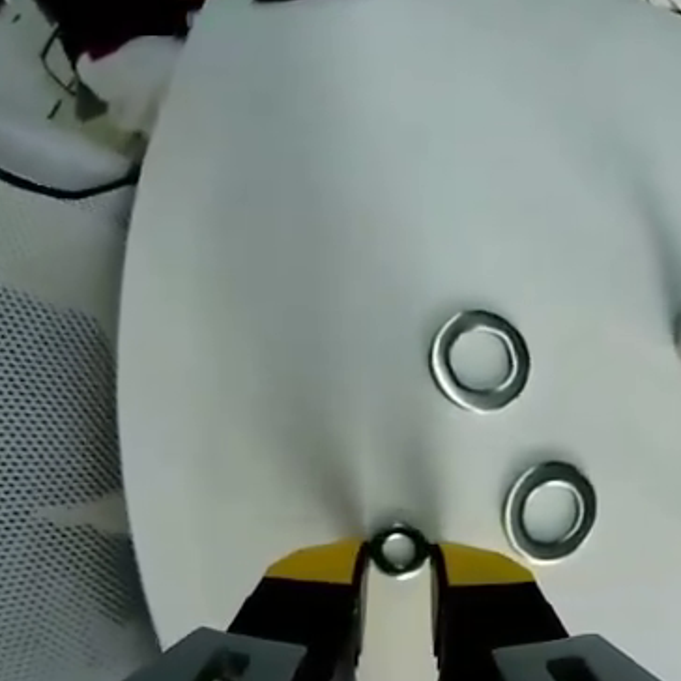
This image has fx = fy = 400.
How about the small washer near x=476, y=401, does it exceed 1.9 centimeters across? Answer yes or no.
Yes.

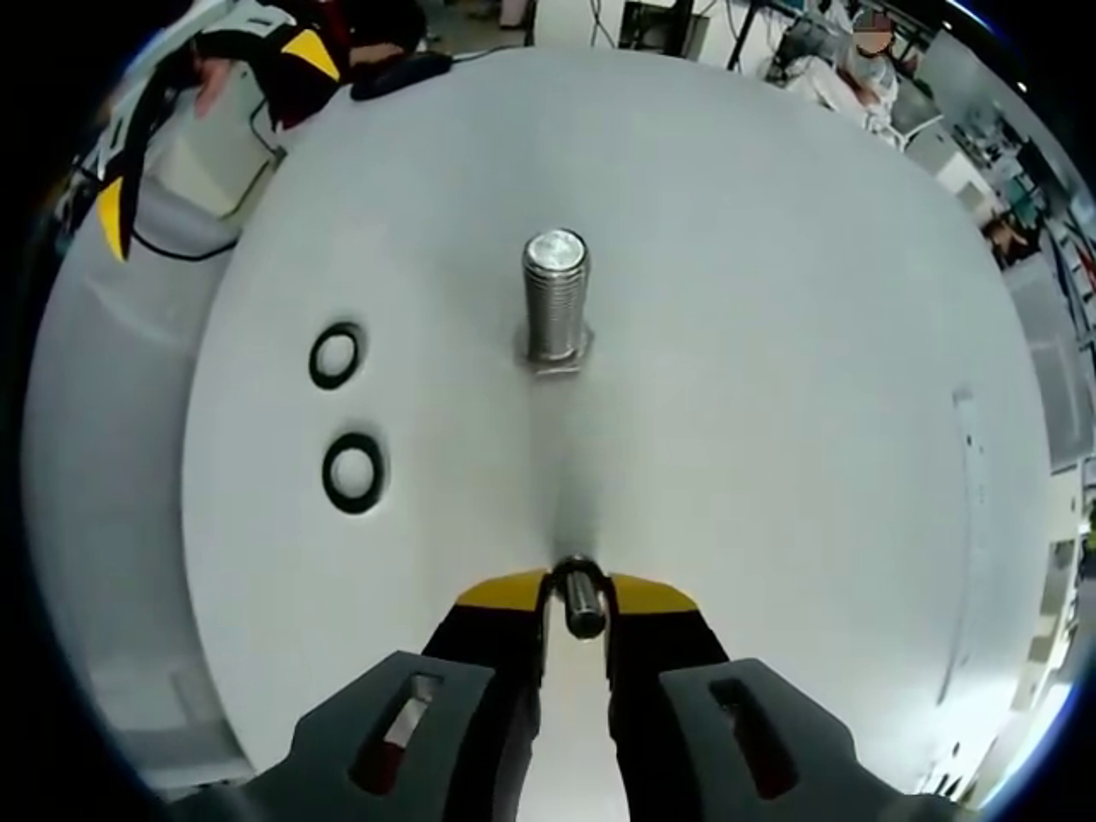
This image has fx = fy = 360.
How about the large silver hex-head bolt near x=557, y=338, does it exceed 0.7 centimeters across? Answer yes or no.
Yes.

